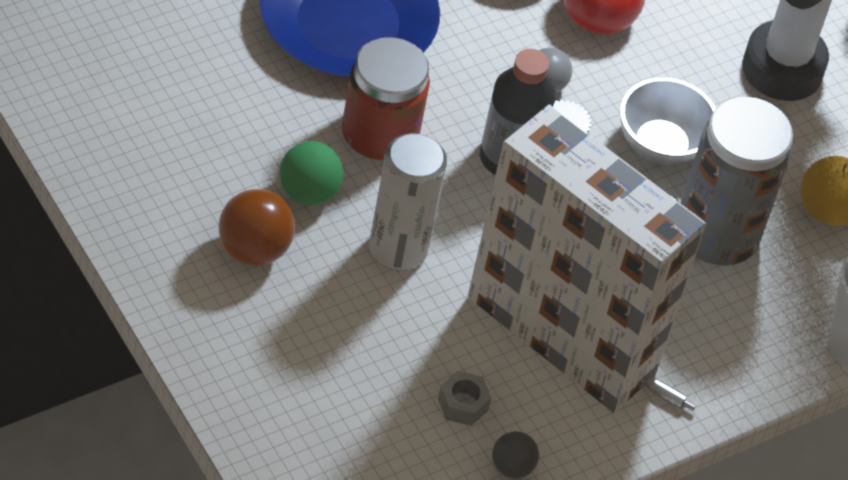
**What's the z-distance of the spot at pixel x=630, y=197 from the camera?
a) 2.48 m b) 4.63 m c) 1.33 m**
a

**What's the z-distance of the ball @ x=311, y=173 from the camera?
a) 2.67 m b) 4.93 m**
a

**What's the z-distance of the spot at pixel x=689, y=90 from the camera?
a) 2.80 m b) 4.63 m c) 1.70 m**
a

**What's the z-distance of the nut @ x=467, y=387 from the camera?
a) 2.60 m b) 1.84 m**
a

**What's the z-distance of the can @ x=407, y=201 from the camera?
a) 2.60 m b) 1.30 m c) 0.65 m d) 0.33 m**
a

**What's the z-distance of the plug @ x=669, y=393 from the camera?
a) 1.22 m b) 2.62 m c) 1.79 m d) 0.84 m**
b

**How far apart are the plug @ x=669, y=393 and the spot at pixel x=429, y=452 in real space, point to point?
a) 0.22 m b) 0.10 m**
a

